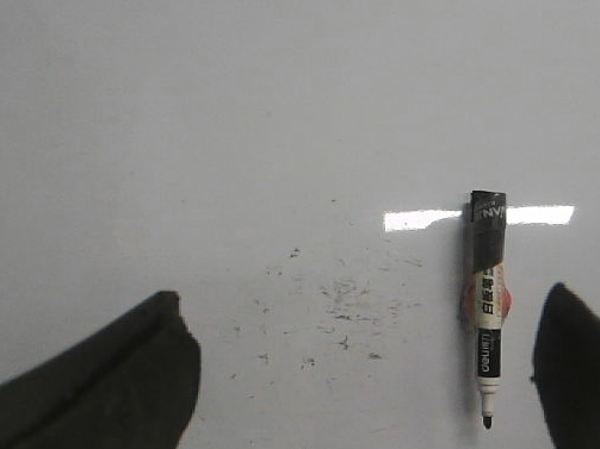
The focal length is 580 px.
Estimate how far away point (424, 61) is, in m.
0.383
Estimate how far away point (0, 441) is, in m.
0.064
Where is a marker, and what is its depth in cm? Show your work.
Location: (490, 297)
Endpoints: (484, 191), (494, 398)
Size in the image = √((494 − 484)² + (398 − 191)²) = 207 px
Physical size ≈ 12.3 cm
Depth = focal length × physical size / size in the image = 580 × 12.3 / 207 = 34.5 cm
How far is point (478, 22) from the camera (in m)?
0.385
